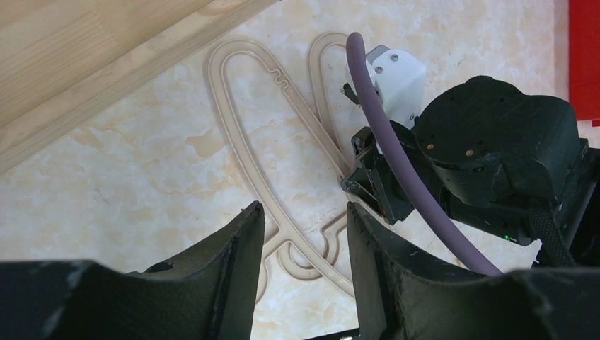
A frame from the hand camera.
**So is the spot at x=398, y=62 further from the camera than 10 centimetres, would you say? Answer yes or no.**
yes

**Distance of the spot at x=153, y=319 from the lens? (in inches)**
1.9 inches or so.

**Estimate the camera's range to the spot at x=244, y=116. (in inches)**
13.6 inches, roughly.

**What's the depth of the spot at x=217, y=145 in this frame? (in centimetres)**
Around 33.8 centimetres.

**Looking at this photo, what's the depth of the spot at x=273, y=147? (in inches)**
14.1 inches, roughly.

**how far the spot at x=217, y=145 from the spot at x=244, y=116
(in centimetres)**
About 4.4 centimetres.

